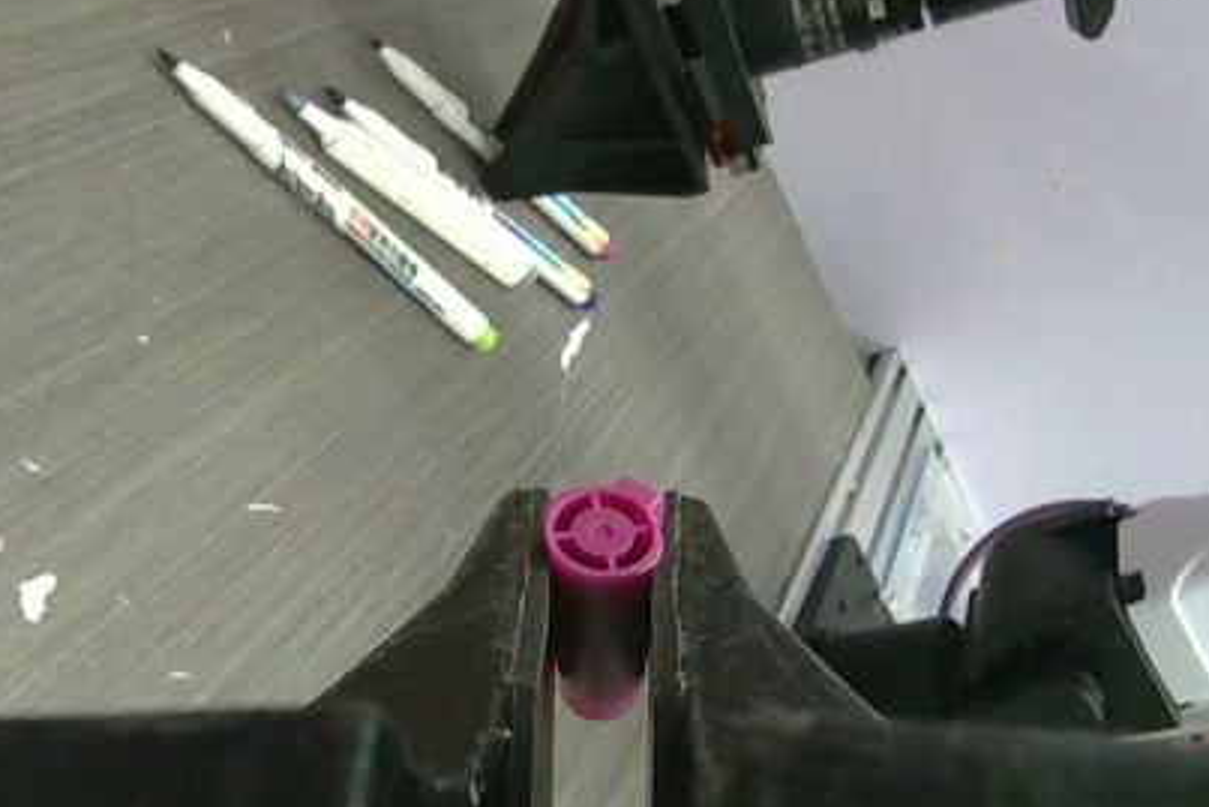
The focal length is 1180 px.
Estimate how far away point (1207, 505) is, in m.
0.433
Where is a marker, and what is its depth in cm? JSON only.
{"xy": [211, 97], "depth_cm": 31.2}
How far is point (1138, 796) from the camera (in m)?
0.034
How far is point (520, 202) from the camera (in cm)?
43.8
